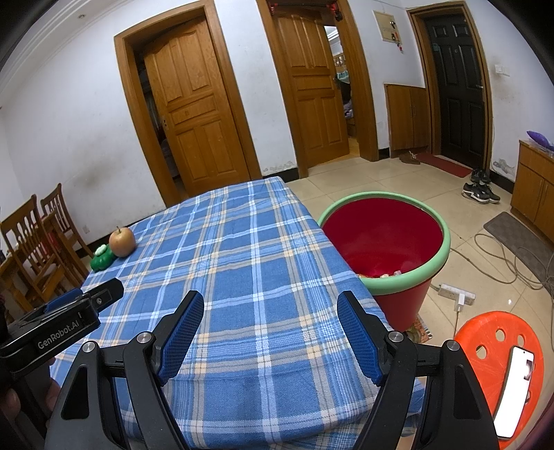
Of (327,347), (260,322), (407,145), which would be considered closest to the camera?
(327,347)

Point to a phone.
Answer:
[514,391]

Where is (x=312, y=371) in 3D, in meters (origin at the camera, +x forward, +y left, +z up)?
(0.159, -0.035, -0.119)

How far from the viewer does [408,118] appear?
1827 mm

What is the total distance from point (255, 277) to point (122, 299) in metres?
0.238

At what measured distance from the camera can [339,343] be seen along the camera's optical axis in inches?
6.91

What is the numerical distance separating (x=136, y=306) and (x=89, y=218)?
2316 millimetres

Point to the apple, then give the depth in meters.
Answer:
(122, 241), 0.390 meters

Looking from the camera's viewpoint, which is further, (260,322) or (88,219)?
(88,219)

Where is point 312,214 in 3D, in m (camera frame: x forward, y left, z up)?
(1.466, -0.281, 0.158)

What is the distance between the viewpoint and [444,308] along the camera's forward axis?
619 millimetres

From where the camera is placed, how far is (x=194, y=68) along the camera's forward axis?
4.871ft

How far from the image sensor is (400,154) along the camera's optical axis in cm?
207.3

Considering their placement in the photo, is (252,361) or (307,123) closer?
(252,361)

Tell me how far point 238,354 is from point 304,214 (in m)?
0.264

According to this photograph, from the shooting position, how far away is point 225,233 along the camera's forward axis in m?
0.389

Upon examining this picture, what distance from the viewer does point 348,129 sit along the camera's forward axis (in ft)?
9.262

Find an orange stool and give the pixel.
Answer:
(499, 350)

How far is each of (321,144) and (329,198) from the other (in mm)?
984

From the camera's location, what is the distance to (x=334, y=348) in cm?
17.3
